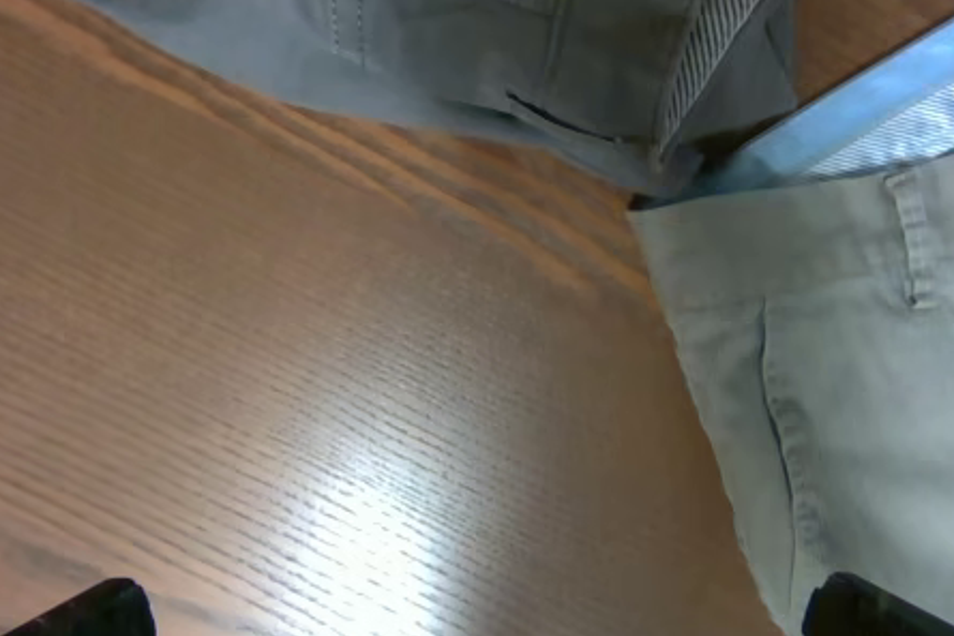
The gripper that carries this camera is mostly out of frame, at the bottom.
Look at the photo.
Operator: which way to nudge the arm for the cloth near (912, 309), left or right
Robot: right
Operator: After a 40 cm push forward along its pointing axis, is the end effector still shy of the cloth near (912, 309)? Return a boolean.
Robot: False
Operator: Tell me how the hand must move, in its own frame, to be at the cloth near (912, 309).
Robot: Right 16.6 cm, down 2.5 cm, forward 17.9 cm
